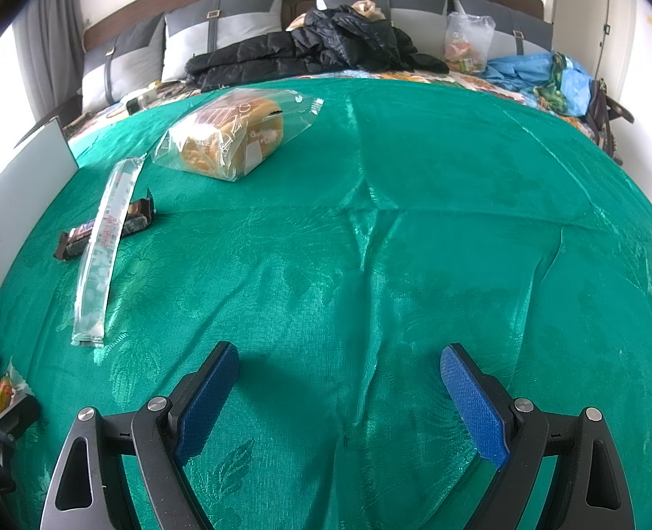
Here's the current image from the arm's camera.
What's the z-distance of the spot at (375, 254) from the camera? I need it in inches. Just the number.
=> 5.7
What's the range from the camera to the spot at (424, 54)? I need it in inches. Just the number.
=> 27.7
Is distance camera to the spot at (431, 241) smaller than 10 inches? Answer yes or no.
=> Yes
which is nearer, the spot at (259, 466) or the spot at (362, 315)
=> spot at (259, 466)
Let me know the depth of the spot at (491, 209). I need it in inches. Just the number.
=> 6.6
